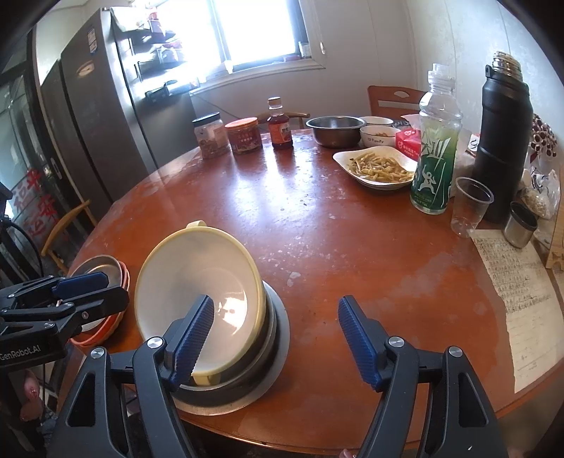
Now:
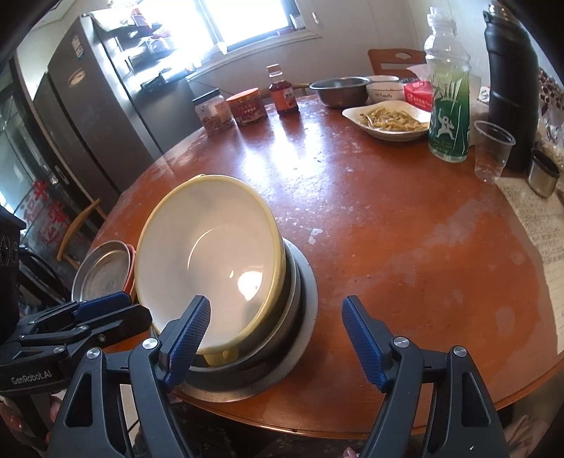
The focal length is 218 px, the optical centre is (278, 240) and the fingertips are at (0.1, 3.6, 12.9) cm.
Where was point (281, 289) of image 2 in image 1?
[262, 325]
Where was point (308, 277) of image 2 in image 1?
[283, 317]
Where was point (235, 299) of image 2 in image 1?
[221, 331]
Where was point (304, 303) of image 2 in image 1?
[278, 340]
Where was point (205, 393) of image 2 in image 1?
[191, 407]
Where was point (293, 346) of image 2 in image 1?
[267, 375]
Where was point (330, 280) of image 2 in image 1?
[302, 321]
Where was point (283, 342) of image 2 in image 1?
[260, 371]
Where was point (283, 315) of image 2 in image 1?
[263, 348]
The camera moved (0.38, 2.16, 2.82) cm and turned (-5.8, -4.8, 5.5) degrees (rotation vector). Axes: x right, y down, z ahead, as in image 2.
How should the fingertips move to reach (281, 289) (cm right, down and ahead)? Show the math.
Same point in image 1: (262, 325)
Lens distortion: too large to triangulate
Estimated depth ~ 12.1 cm
Right of the camera = (x - centre x) * depth / focal length = (281 - 278) * 12.1 / 218 = 0.2 cm
Down from the camera = (y - centre y) * depth / focal length = (289 - 240) * 12.1 / 218 = 2.7 cm
From the fingertips = (right, down, depth) - fingertips = (0.2, 2.7, 12.1) - (0.1, 3.6, 12.9) = (0.1, -0.9, -0.8) cm
Would closing now pinch that exact spot? maybe
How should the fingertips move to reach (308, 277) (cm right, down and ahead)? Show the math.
Same point in image 1: (283, 317)
Lens distortion: too large to triangulate
Estimated depth ~ 14.9 cm
Right of the camera = (x - centre x) * depth / focal length = (308 - 278) * 14.9 / 218 = 2.1 cm
Down from the camera = (y - centre y) * depth / focal length = (277 - 240) * 14.9 / 218 = 2.5 cm
From the fingertips = (right, down, depth) - fingertips = (2.1, 2.5, 14.9) - (0.1, 3.6, 12.9) = (2.0, -1.1, 2.0) cm
Would closing now pinch that exact spot? no
